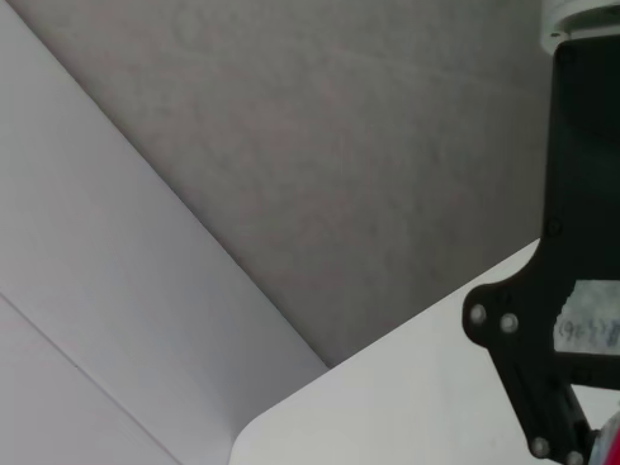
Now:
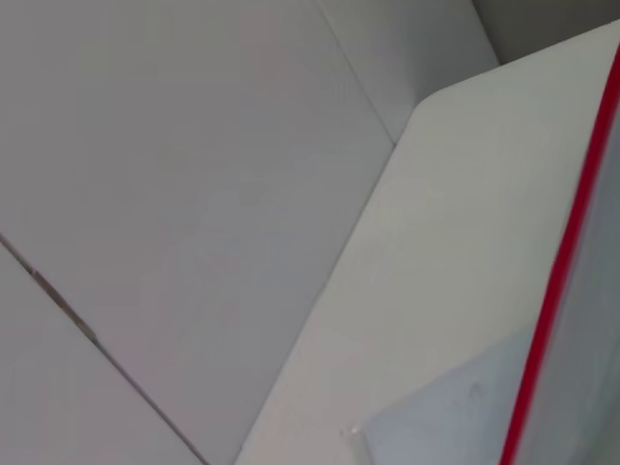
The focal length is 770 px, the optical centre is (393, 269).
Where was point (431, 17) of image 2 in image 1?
[229, 335]
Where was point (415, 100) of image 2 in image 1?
[232, 433]
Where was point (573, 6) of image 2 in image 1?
[365, 284]
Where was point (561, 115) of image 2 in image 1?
[385, 442]
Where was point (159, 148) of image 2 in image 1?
out of view
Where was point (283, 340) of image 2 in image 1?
out of view
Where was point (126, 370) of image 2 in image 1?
out of view
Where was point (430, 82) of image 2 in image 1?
[243, 405]
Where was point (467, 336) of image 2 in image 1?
out of view
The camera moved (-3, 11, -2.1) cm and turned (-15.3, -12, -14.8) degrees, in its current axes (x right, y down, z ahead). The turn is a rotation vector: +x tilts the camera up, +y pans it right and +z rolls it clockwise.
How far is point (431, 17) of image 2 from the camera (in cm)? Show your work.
Same point in image 1: (229, 335)
Lens distortion: small
Corrected for the turn = (229, 335) rotated by (15.3, 12, 14.8) degrees = (406, 107)
Shift in y = 107 - 17 = 90 px
Pixels from centre = 107 - 269 = -162 px
Depth = (focal length * move down - pixels from centre * move ahead) / shift = (770 * 11 - (-162) * (-2.1)) / 90 = (8470 - 340.2) / 90 = 8129.8 / 90 = 90.3 cm
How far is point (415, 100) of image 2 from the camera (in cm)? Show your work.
Same point in image 1: (232, 433)
Lens distortion: small
Corrected for the turn = (232, 433) rotated by (15.3, 12, 14.8) degrees = (387, 201)
Shift in y = 201 - 100 = 101 px
Pixels from centre = 201 - 269 = -68 px
Depth = (focal length * move down - pixels from centre * move ahead) / shift = (770 * 11 - (-68) * (-2.1)) / 101 = (8470 - 142.8) / 101 = 8327.2 / 101 = 82.4 cm
